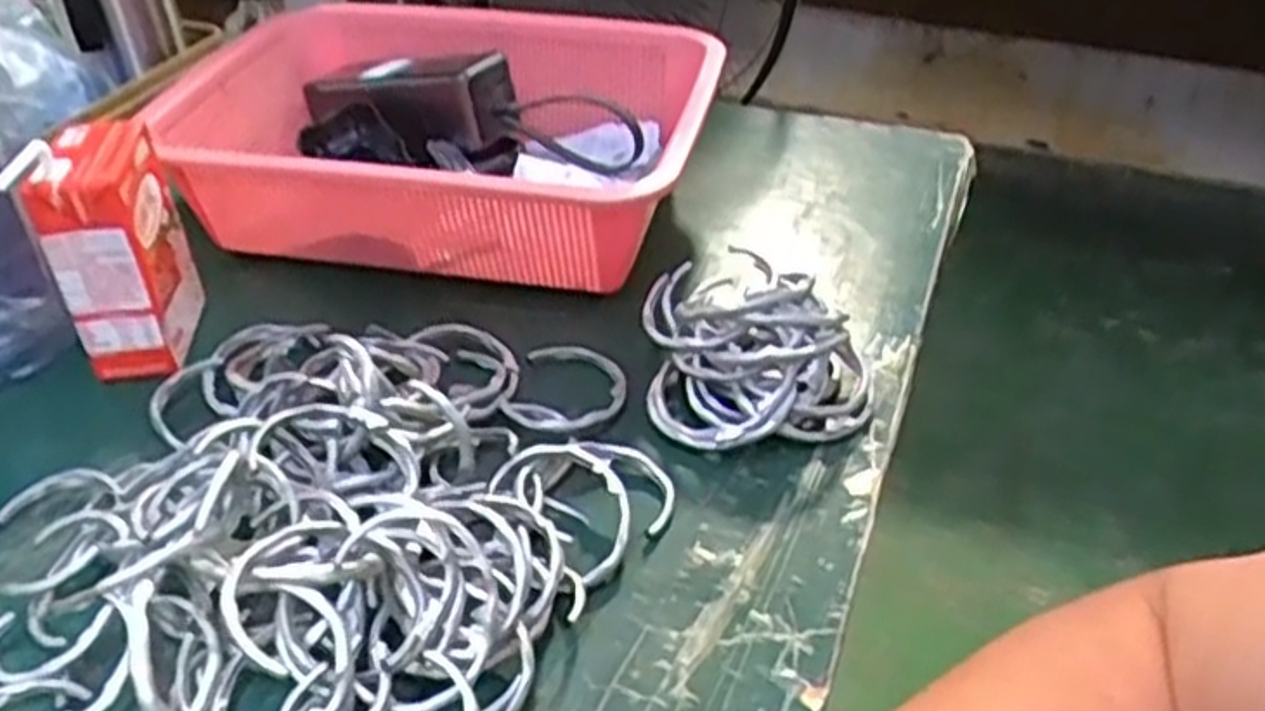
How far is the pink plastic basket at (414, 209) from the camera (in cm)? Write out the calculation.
Edge pixels: (144, 110), (685, 169)
True size ≈ 31.6 cm
Size in pixels = √((685 - 144)² + (169 - 110)²) = 544 px
Focal length ≈ 1070 px
Distance from the camera = focal length × true size / size in pixels = 1070 × 31.6 / 544 = 62.2 cm
